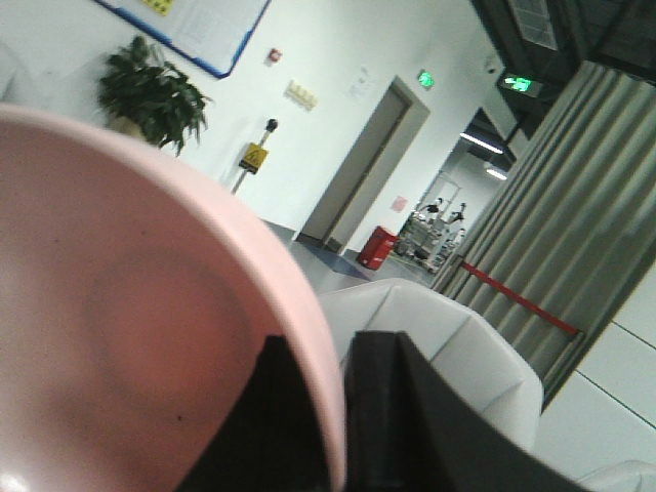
For point <65, 295> and point <356, 422>, which is farther from the camera?
Answer: It's point <65, 295>.
please estimate depth for point <28, 347>
Answer: I'd estimate 5.8in.
Please estimate how far point <65, 295> lies from point <123, 475>.
Answer: roughly 2.2in
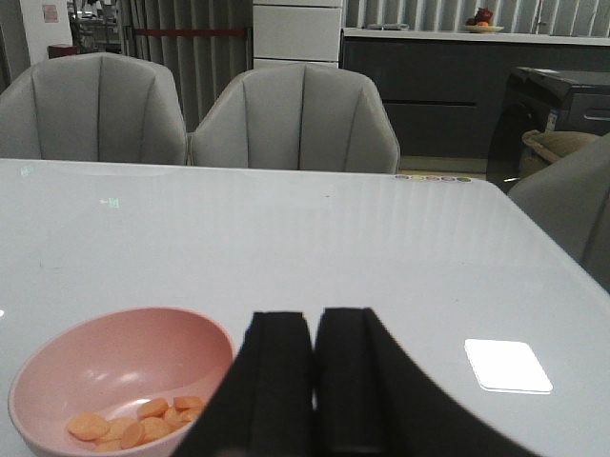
For point <371, 154> and point <574, 371>, which is farther from the camera?
Answer: It's point <371, 154>.
please estimate depth for point <163, 95>
Answer: I'd estimate 43.7in.
Please estimate how far point <322, 137> lies from point <73, 126>.
Answer: roughly 23.9in
